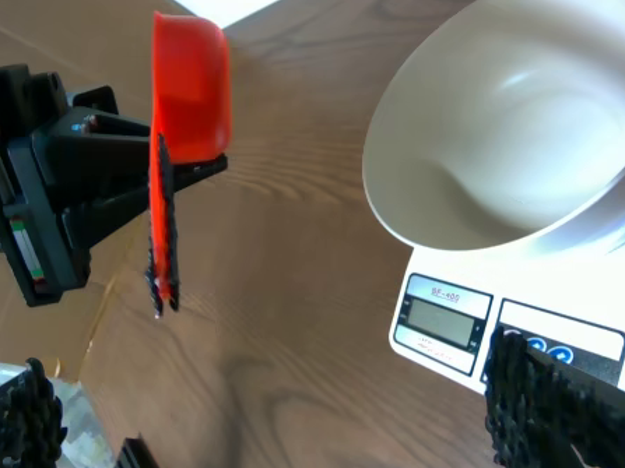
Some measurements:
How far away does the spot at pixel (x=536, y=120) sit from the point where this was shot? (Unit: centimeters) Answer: Approximately 31.0 centimetres
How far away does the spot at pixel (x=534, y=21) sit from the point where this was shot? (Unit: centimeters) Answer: Approximately 28.5 centimetres
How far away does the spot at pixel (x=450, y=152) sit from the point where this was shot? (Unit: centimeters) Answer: Approximately 34.3 centimetres
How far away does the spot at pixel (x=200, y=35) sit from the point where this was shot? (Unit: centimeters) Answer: Approximately 17.7 centimetres
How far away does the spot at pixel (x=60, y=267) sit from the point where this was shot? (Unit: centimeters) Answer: Approximately 18.3 centimetres
